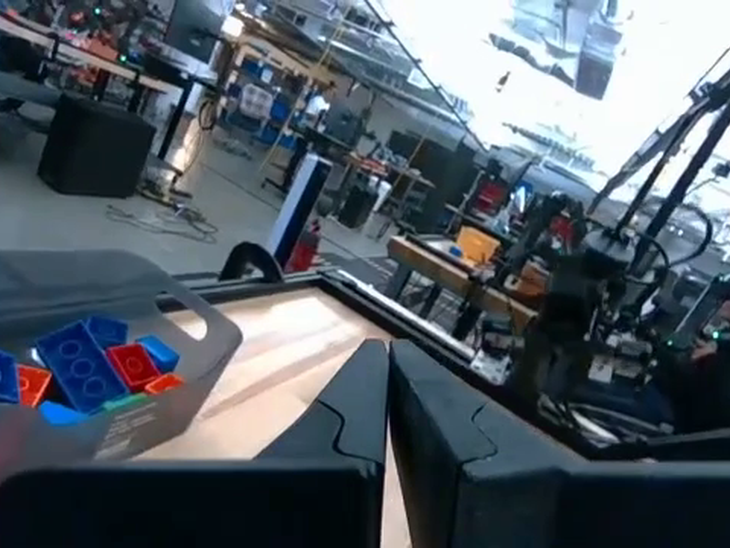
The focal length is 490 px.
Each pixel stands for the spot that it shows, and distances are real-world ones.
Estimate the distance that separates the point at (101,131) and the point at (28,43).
approx 0.609 metres

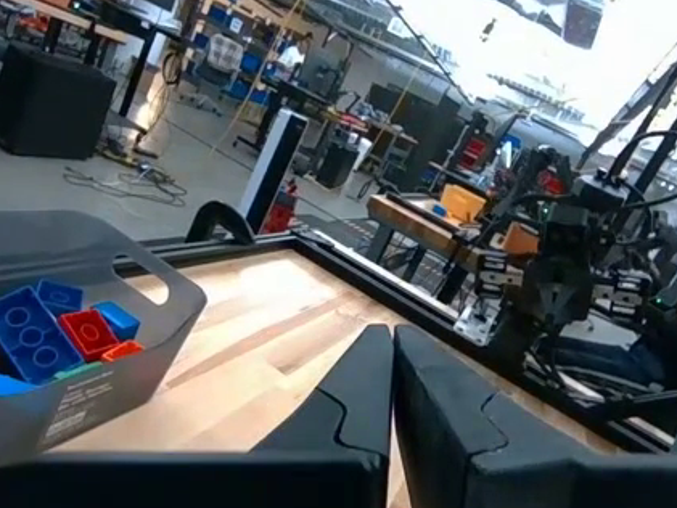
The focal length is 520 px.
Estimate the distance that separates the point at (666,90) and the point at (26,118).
approx 3.257 metres

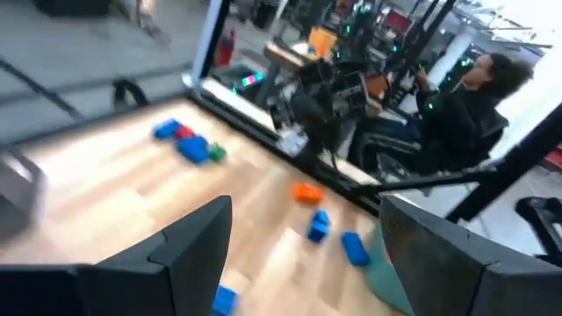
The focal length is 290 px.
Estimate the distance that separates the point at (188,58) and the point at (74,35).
approx 1.071 metres

